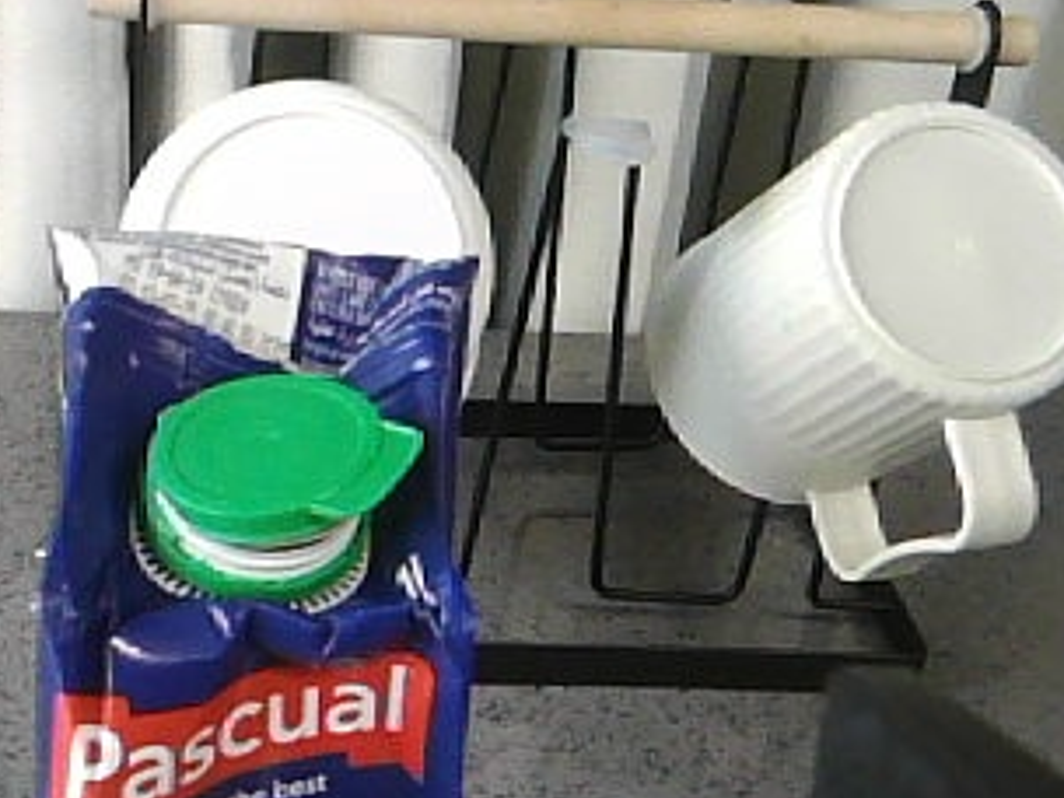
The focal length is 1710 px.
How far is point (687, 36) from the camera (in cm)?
44.4
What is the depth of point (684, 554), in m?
0.53
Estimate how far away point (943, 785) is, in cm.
9.1
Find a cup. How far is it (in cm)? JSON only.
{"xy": [908, 288], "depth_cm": 38.9}
